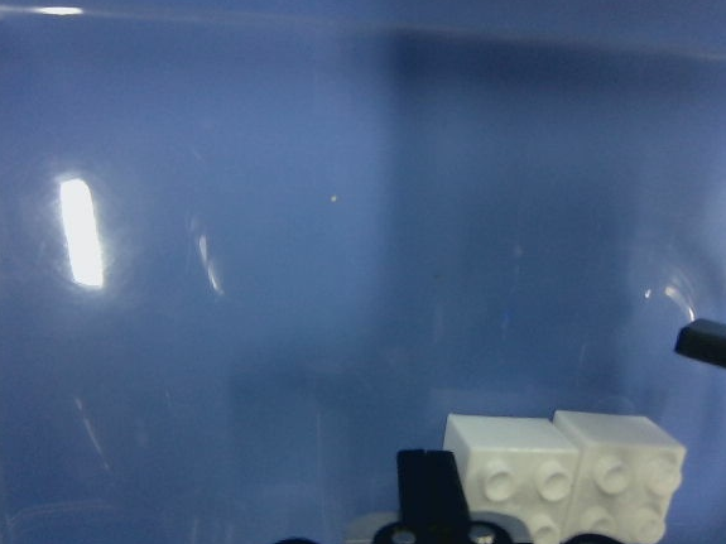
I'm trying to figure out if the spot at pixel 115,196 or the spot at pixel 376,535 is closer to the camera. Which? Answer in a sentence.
Of the spot at pixel 115,196 and the spot at pixel 376,535, nearest the camera position is the spot at pixel 376,535.
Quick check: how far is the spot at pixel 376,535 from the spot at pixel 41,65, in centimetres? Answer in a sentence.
Measured in 3D, the distance from the spot at pixel 376,535 to the spot at pixel 41,65 is 12.5 centimetres.
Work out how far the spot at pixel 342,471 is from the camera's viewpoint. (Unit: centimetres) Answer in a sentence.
Seen from the camera, the spot at pixel 342,471 lies at a depth of 17.0 centimetres.
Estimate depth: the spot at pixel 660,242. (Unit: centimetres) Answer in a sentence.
As far as I can tell, the spot at pixel 660,242 is 17.1 centimetres from the camera.
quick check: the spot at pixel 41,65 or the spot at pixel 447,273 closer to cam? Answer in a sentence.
Comparing the spot at pixel 41,65 with the spot at pixel 447,273, the nearer to the camera is the spot at pixel 41,65.
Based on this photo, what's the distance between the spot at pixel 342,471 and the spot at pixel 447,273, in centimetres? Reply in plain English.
Straight-line distance, the spot at pixel 342,471 to the spot at pixel 447,273: 6.5 centimetres.
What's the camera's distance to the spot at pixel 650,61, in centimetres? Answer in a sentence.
As far as I can tell, the spot at pixel 650,61 is 15.8 centimetres from the camera.
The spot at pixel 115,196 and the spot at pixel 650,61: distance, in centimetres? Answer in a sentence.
Taking depth into account, the spot at pixel 115,196 and the spot at pixel 650,61 are 14.4 centimetres apart.
